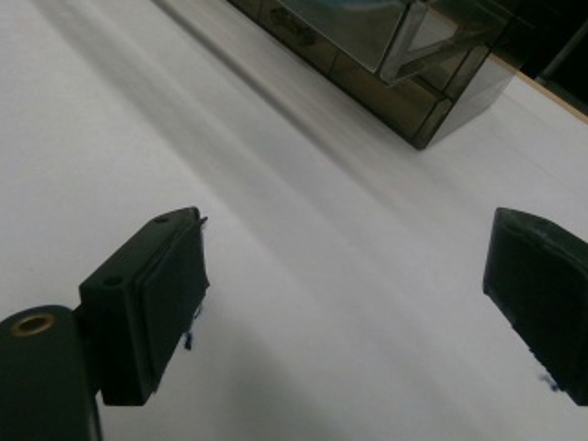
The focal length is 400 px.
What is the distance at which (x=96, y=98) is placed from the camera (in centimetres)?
19.0

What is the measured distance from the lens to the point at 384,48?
14.2 cm

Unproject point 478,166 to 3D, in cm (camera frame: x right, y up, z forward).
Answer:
(12.1, 3.6, 25.6)

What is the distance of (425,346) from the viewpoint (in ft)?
0.51

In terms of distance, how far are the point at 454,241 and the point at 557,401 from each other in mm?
81

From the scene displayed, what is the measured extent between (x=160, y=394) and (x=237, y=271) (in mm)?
50

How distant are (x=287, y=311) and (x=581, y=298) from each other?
0.10 meters

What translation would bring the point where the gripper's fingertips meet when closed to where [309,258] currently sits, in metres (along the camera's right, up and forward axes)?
(-0.008, -0.009, 0.054)

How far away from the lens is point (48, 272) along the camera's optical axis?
0.431 feet

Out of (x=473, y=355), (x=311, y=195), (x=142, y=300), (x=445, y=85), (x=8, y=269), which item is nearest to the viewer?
(x=142, y=300)

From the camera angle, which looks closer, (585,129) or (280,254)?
(280,254)

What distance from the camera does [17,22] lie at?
208 mm

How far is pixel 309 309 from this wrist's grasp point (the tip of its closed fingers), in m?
0.05

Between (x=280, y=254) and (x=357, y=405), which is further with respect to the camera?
(x=280, y=254)

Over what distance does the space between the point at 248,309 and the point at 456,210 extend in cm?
13.5

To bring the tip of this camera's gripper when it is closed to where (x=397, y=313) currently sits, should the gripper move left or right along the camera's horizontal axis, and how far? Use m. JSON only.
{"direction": "right", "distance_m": 0.028}

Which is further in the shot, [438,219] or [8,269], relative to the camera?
[438,219]

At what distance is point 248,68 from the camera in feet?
0.81

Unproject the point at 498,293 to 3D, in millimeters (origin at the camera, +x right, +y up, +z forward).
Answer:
(50, -18, 95)

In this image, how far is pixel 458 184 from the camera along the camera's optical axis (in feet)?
0.77

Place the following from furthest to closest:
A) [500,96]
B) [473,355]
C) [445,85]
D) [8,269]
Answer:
[500,96] > [445,85] > [473,355] > [8,269]

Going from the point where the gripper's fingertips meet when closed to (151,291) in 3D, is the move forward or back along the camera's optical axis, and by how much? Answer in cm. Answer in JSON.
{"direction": "back", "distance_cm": 4.1}

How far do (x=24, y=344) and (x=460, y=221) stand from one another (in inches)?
7.94

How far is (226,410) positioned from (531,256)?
0.308ft

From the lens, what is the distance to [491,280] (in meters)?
0.10

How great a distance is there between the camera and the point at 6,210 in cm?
14.1

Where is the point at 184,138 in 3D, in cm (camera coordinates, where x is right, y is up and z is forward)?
(-5.1, 3.8, 19.0)
